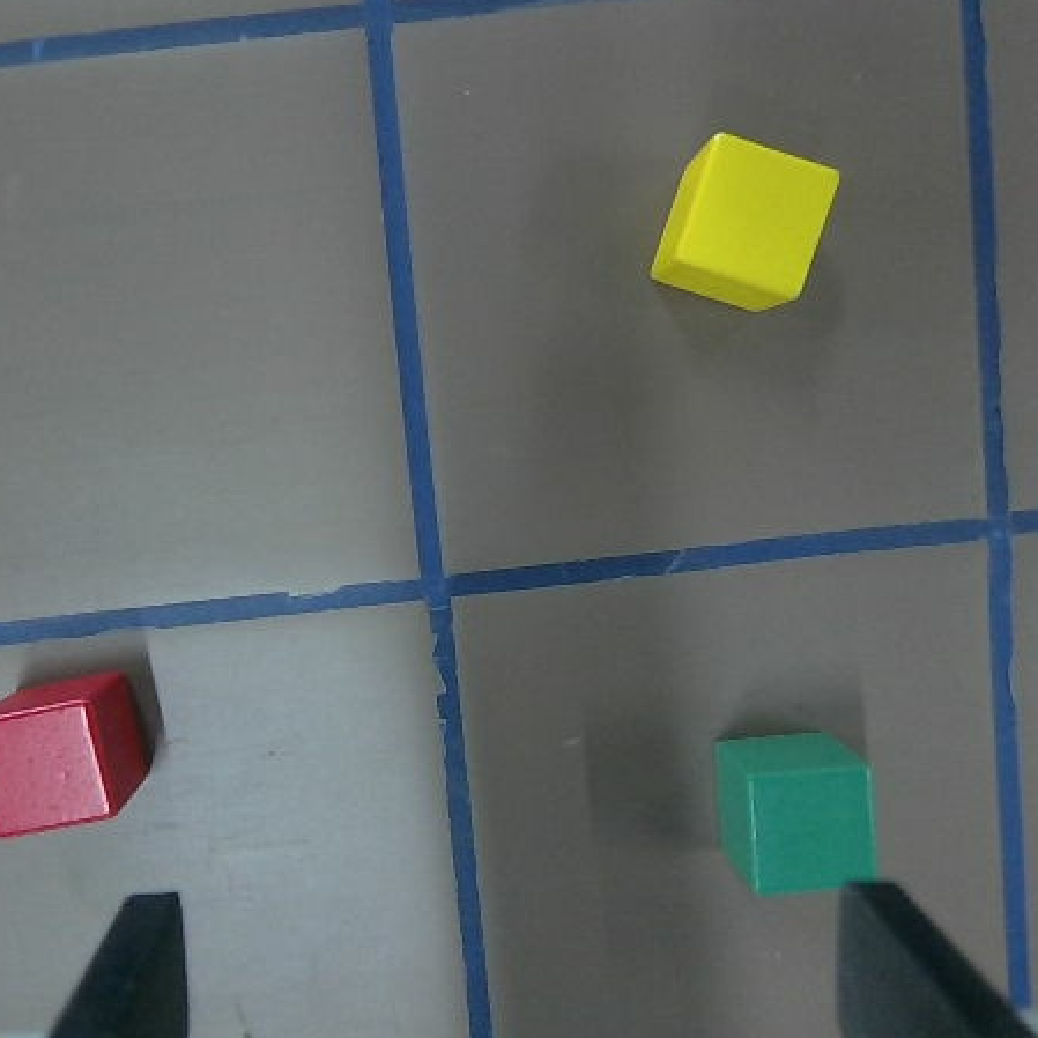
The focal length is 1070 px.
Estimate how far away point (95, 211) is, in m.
0.441
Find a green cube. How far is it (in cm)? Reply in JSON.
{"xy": [796, 812], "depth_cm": 41.4}
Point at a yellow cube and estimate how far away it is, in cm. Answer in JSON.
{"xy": [740, 239], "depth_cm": 39.7}
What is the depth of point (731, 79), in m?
0.438
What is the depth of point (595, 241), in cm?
44.4
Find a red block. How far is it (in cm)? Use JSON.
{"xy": [61, 747], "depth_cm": 40.9}
